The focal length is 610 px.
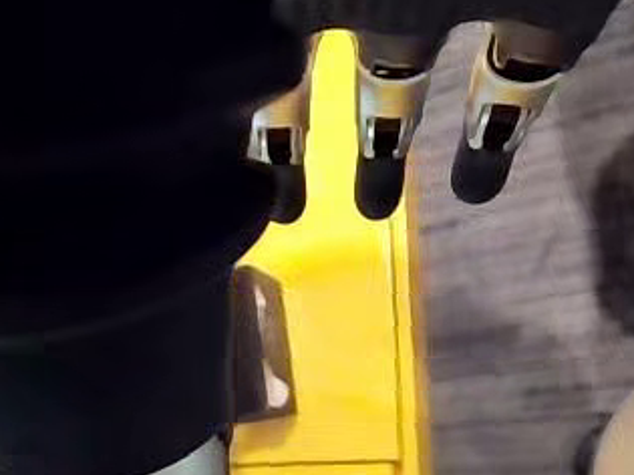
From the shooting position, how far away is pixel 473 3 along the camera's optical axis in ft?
0.231

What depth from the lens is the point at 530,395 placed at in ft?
1.856

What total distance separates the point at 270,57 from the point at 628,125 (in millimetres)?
638

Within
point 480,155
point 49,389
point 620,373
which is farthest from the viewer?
point 620,373

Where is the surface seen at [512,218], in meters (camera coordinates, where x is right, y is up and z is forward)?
(0.195, 0.016, 0.632)

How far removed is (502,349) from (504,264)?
8.5 centimetres

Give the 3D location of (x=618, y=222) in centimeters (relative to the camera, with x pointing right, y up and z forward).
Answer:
(27.8, 1.1, 58.8)

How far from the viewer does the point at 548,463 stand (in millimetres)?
538

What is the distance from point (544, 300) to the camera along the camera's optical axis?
591mm

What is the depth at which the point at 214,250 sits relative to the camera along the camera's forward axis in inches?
2.18

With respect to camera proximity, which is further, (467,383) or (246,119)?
(467,383)

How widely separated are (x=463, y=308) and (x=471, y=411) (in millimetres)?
104

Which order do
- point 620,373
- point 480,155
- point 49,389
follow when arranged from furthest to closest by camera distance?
point 620,373 → point 480,155 → point 49,389

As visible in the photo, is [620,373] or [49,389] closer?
[49,389]

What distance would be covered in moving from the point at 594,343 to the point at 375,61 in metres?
0.503

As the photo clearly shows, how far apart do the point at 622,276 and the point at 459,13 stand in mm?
567

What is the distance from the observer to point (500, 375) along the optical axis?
0.583 m

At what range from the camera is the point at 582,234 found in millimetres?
598

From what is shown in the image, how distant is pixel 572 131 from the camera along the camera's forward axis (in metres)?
0.637

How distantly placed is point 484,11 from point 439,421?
0.569 m

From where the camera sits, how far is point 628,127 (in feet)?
2.016

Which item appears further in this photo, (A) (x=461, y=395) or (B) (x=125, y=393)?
(A) (x=461, y=395)

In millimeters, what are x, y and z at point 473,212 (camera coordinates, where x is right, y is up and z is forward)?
(162, 23, 651)
